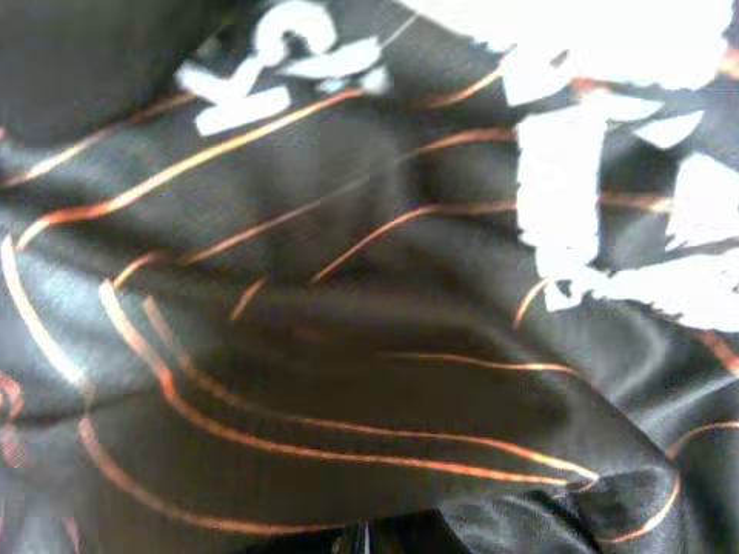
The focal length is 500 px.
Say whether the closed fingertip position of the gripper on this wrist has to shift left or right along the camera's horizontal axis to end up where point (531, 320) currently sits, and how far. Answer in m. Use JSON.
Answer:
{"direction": "right", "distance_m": 0.029}

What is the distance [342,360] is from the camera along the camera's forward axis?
85 millimetres

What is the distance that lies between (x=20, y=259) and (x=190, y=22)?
1.85 inches

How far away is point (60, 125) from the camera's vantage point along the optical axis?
7.9 cm

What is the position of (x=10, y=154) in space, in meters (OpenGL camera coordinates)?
(-0.059, 0.020, -0.081)

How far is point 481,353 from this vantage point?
0.279ft

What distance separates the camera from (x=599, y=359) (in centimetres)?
8.7

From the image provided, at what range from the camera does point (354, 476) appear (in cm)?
7.1

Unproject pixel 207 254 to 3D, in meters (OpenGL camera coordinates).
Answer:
(-0.028, 0.004, -0.085)

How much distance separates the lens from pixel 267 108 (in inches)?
3.04

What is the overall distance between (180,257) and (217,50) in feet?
0.111

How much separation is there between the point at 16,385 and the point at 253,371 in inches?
1.76

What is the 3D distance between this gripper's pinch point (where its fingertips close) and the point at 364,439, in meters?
0.021

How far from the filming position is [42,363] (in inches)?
3.45

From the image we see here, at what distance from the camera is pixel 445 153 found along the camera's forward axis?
0.079m

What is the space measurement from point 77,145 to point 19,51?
0.049 feet

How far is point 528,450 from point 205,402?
0.053m

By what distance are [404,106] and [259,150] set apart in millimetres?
24

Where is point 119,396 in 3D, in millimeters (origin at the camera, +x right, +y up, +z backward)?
(-45, -22, -89)

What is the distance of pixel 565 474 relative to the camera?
0.076 m

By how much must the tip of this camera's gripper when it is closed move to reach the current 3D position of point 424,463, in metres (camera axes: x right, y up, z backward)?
(0.009, 0.007, 0.022)
